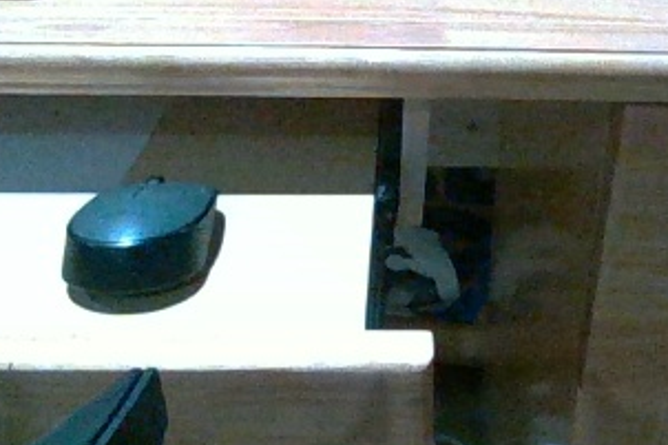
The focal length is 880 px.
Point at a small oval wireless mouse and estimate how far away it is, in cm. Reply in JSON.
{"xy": [144, 237], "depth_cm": 35.7}
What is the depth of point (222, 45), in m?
0.423
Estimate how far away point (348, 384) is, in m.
0.314
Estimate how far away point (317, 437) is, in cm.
32.5
